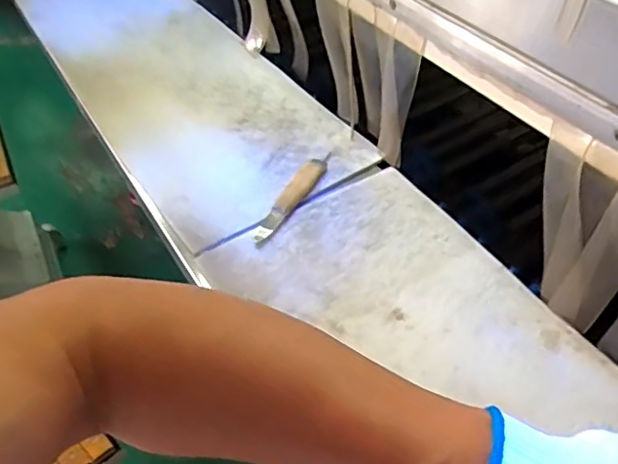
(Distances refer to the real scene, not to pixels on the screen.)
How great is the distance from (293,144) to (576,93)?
478 mm

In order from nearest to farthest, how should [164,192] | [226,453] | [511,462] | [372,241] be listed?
[511,462], [226,453], [372,241], [164,192]

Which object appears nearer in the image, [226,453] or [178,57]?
[226,453]

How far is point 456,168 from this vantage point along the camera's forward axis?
2.971 feet

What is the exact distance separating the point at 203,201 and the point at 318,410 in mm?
552

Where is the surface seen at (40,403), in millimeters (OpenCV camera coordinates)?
(-116, 74, 266)

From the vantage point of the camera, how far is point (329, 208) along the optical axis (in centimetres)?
80.6

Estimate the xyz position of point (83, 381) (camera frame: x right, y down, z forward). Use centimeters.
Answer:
(-10.3, 6.9, 28.1)

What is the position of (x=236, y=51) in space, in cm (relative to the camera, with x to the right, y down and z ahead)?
(-13.2, -33.0, 112.5)

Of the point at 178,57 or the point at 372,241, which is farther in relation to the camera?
the point at 178,57

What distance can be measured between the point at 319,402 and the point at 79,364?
0.366 feet

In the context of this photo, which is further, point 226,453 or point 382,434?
point 226,453

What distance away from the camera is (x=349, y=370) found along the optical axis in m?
0.290

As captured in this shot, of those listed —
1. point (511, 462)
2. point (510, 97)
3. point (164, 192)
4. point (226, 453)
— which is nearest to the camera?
point (511, 462)

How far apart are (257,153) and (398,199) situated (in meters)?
0.221

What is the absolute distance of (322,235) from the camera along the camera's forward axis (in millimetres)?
762

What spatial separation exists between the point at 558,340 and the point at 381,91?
38.5cm

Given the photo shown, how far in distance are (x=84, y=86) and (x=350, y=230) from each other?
630 millimetres

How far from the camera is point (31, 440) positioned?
267 mm

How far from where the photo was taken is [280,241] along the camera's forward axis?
2.496ft

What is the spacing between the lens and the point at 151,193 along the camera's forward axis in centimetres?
85.3

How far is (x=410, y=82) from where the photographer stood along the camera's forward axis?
72.4 centimetres

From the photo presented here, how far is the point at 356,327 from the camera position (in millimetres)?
655
